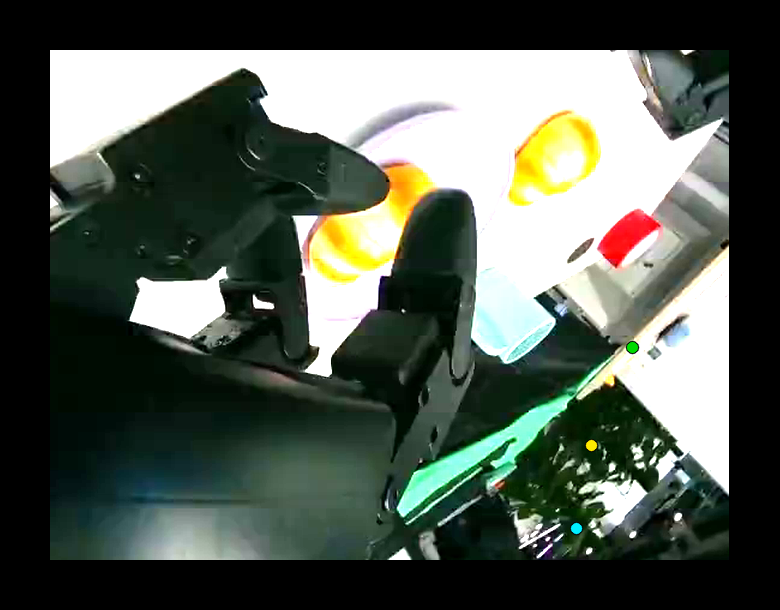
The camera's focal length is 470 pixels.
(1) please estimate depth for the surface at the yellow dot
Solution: About 12.5 feet
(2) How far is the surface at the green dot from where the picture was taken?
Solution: About 6.4 feet
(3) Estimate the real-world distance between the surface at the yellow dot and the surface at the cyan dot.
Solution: About 3.0 feet
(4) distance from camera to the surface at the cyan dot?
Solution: About 13.6 feet
